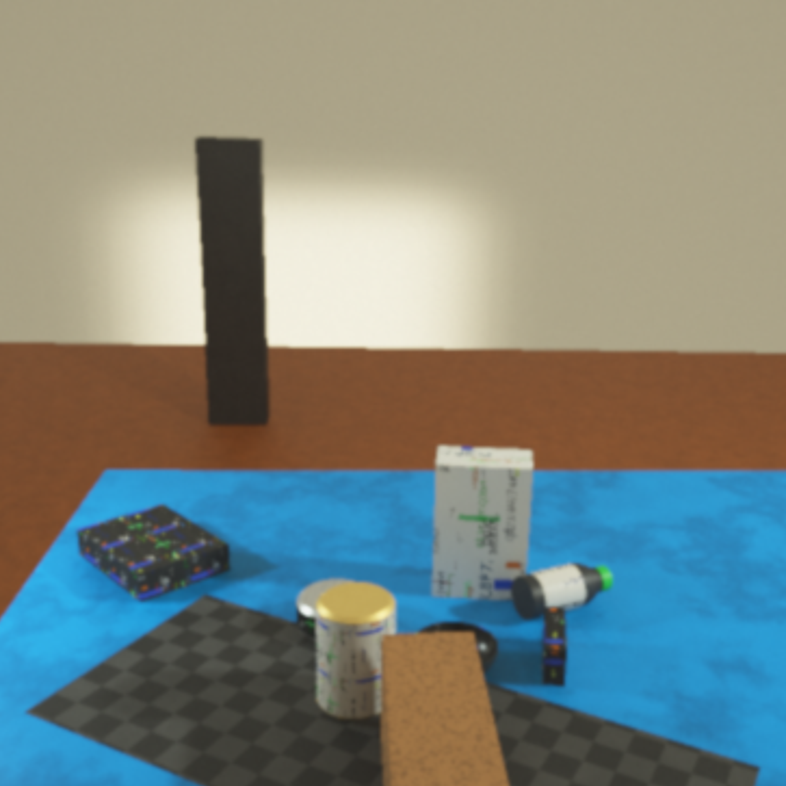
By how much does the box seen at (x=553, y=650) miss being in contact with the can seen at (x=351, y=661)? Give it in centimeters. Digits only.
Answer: 15.2
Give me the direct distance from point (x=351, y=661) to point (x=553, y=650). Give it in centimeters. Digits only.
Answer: 20.7
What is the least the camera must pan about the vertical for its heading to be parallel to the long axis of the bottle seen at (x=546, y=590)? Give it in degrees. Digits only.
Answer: 65
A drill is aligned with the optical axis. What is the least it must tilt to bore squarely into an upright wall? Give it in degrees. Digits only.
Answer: 17
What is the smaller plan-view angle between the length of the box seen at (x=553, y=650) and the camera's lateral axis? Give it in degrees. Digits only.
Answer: 82
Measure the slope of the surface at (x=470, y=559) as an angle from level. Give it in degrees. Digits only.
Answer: 90
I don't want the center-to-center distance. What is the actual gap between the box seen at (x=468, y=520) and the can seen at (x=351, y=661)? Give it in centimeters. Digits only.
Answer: 17.9
